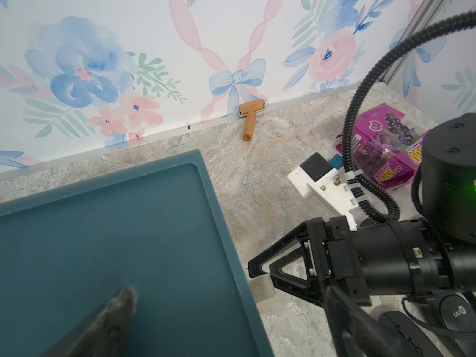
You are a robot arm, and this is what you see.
my fingertips and the black mouse at (395, 322), less than 19cm apart?
A: Yes
B: No
B
